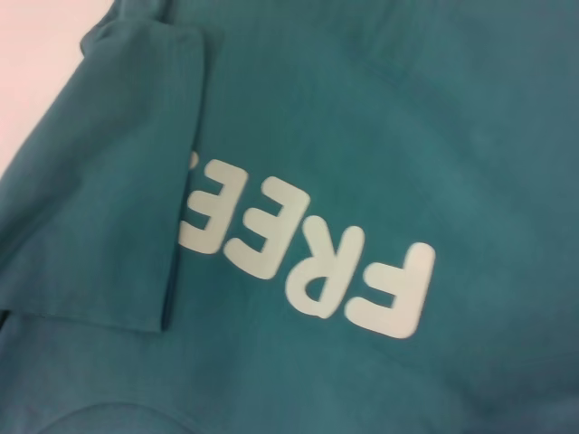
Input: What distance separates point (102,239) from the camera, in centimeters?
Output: 34.1 centimeters
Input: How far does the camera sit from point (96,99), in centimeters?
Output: 34.7 centimeters
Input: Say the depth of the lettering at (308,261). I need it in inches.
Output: 11.2 inches
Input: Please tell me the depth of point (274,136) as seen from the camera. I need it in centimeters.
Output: 31.4 centimeters
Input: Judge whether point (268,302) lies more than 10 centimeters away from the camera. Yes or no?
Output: yes
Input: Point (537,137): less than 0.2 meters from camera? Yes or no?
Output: no
